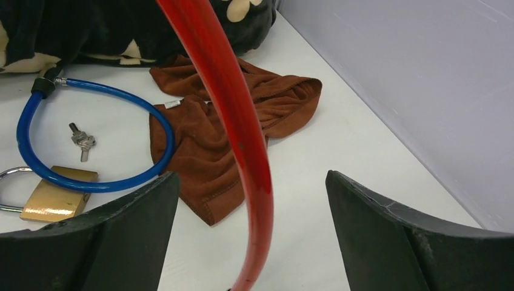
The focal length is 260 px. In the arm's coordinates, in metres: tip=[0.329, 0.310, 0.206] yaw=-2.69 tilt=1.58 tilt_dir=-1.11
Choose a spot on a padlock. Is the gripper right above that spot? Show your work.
Padlock: at (56, 203)
Where the gripper would land: (210, 269)
Gap right in the picture: about -0.176 m
Gap up in the picture: about 0.051 m
Picture right, in the arm's axes = (cos(yaw), sin(yaw)) = (cos(-2.69), sin(-2.69)) = (-0.900, -0.436)
Picture up, in the arm's axes = (-sin(yaw), cos(yaw)) = (0.436, -0.900)
Move = gap right * picture right + gap up * picture up = -0.176 * (-0.900, -0.436) + 0.051 * (0.436, -0.900) = (0.181, 0.031) m
New position = tip + move = (0.329, 0.310) + (0.181, 0.031) = (0.510, 0.341) m
Length of the move = sqrt(0.181^2 + 0.031^2) = 0.184 m
Lined up (within 0.02 m)? 0.184 >= 0.02, so no
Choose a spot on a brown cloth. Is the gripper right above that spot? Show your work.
Brown cloth: at (284, 95)
Where the gripper would land: (210, 269)
Gap right in the picture: about 0.097 m
Gap up in the picture: about 0.294 m
Picture right, in the arm's axes = (cos(yaw), sin(yaw)) = (cos(-2.69), sin(-2.69)) = (-0.900, -0.436)
Picture up, in the arm's axes = (-sin(yaw), cos(yaw)) = (0.436, -0.900)
Move = gap right * picture right + gap up * picture up = 0.097 * (-0.900, -0.436) + 0.294 * (0.436, -0.900) = (0.041, -0.307) m
New position = tip + move = (0.329, 0.310) + (0.041, -0.307) = (0.370, 0.003) m
Length of the move = sqrt(0.041^2 + (-0.307)^2) = 0.310 m
Lined up (within 0.02 m)? 0.310 >= 0.02, so no
